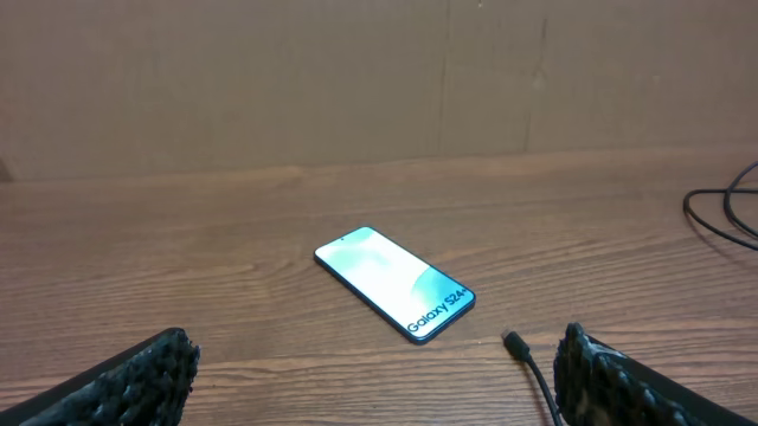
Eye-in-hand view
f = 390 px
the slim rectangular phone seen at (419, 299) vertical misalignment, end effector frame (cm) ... 14.3 down
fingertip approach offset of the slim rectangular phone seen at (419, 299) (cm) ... 19.8
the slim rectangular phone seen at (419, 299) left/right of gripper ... right
